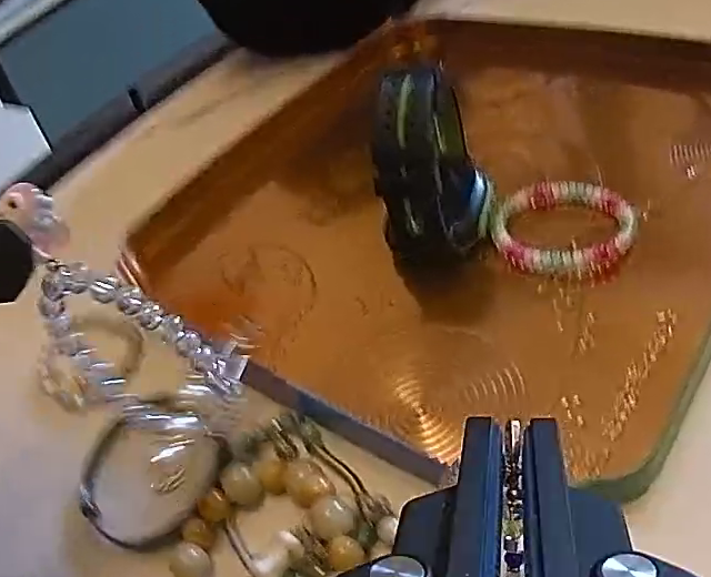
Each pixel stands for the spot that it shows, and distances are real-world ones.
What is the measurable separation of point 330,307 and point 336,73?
178 millimetres

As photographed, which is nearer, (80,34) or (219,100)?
(219,100)

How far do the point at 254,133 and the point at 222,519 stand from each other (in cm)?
21.4

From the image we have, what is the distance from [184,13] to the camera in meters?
1.272

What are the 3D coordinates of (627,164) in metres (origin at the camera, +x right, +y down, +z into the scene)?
(0.114, -0.053, 0.269)

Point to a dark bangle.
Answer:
(149,484)

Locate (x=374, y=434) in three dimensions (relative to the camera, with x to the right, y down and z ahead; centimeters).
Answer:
(0.5, 4.3, 20.0)

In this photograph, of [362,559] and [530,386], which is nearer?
[362,559]

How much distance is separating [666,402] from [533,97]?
19.4cm

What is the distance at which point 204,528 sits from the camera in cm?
20.9

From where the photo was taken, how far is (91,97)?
1.205 meters

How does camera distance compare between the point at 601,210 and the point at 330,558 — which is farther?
the point at 601,210

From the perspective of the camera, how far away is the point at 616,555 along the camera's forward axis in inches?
3.01

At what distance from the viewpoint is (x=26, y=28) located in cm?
105.6

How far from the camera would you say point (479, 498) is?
0.305ft

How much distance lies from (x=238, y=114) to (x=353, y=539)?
1.007ft

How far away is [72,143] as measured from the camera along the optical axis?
3.975 ft

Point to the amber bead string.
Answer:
[282,504]

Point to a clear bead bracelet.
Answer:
(102, 327)

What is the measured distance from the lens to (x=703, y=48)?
0.290m
